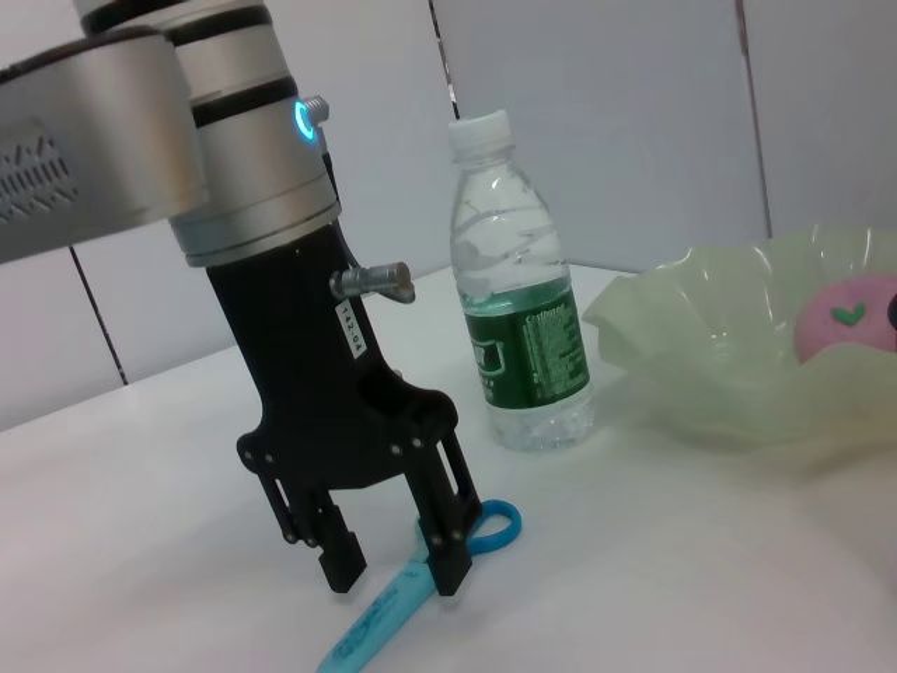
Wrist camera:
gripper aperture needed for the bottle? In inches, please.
2.3 inches
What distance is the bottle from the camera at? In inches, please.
16.7 inches
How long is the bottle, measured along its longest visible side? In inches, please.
6.9 inches
